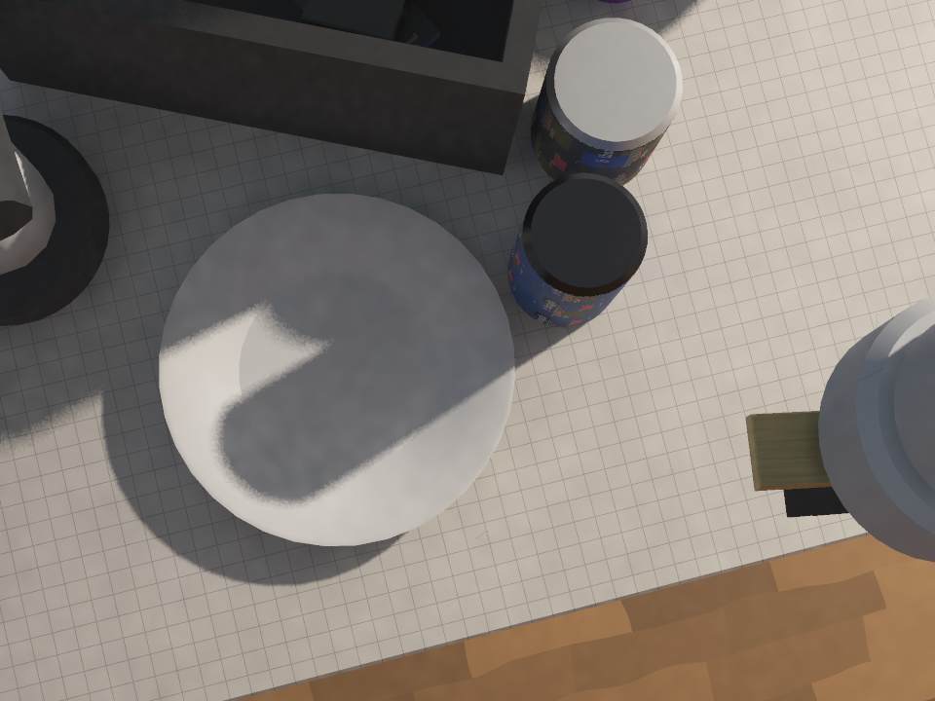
**Estimate how far from the lens the plate near <336, 369> is. Use centimeters.**
93.5 centimeters

**Estimate depth: the can near <577, 249>. Use centimeters.**
83.0 centimeters

**Can you tell if pixel <529, 96> is more than 200 centimeters away from the camera?**
no

**Can you estimate how far the plate near <336, 369> is from pixel <546, 127>? Use centimeters.**
18.8 centimeters

**In this picture, how far from the camera is pixel <919, 294>? Use centimeters.**
96.0 centimeters

**Range to pixel <439, 38>? Use centimeters.**
96.4 centimeters

